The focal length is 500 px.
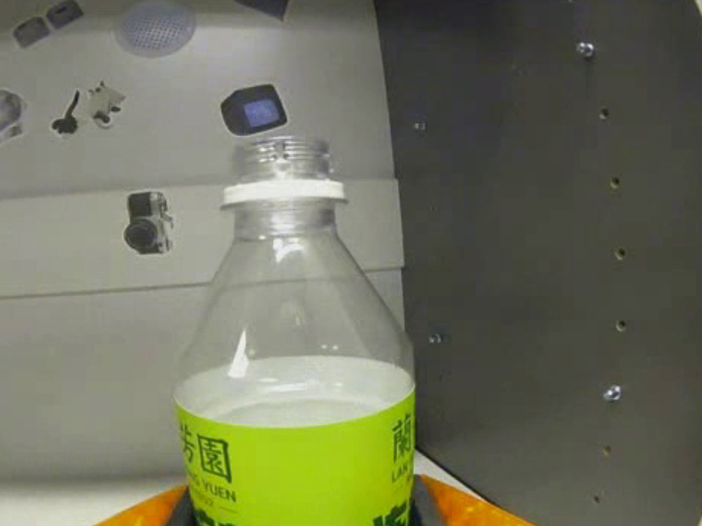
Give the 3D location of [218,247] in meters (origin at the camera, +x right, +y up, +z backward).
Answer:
(-0.084, 0.011, -0.301)

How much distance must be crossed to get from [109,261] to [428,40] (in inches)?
10.32

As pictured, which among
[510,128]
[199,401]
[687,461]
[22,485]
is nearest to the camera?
[199,401]

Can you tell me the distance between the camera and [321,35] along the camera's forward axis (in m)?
0.34

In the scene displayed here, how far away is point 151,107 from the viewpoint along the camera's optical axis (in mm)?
296

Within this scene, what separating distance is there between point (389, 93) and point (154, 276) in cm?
22.5

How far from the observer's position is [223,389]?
0.322 ft

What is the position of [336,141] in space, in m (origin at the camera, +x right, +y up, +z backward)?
(-0.009, 0.099, -0.336)

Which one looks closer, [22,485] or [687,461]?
[687,461]

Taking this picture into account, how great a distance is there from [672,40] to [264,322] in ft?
0.57

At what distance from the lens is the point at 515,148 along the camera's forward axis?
0.23 m

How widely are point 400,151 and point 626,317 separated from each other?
0.22 m

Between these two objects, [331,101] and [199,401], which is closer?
[199,401]

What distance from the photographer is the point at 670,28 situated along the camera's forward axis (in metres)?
0.13

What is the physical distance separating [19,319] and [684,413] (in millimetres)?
356

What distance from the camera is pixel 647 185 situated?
0.15 meters

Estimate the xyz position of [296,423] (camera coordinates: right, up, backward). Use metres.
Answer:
(-0.010, -0.037, -0.093)

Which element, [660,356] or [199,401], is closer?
[199,401]

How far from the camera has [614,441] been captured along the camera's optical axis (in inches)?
6.76

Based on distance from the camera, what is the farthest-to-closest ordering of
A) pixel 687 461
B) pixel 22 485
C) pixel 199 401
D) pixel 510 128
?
pixel 22 485 > pixel 510 128 > pixel 687 461 > pixel 199 401

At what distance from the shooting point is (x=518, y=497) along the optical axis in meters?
0.23

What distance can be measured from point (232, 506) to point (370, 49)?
1.190ft

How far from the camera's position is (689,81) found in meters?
0.13
